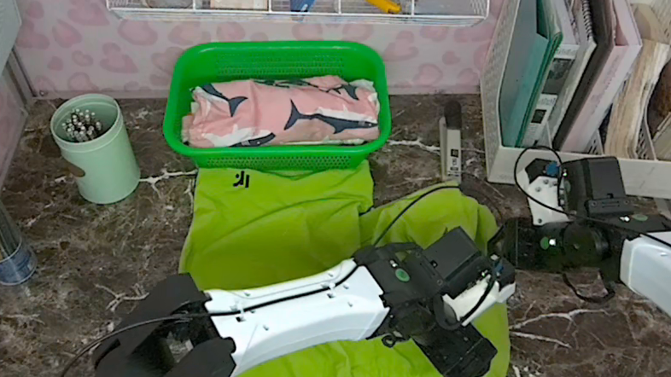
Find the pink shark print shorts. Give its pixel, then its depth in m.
(316, 110), 1.006 m
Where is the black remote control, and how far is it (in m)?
(452, 168), 1.079 m
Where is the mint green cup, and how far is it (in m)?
(92, 133), 0.951 m
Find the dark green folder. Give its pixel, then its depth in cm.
(535, 49), 87.9 cm
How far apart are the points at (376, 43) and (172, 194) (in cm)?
46.4
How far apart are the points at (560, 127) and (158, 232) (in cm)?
66.9
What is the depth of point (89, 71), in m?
1.234
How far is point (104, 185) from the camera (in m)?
1.081
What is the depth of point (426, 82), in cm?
126.2
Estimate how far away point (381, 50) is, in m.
1.208
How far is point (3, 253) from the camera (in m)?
0.924
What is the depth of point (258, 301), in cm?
53.0
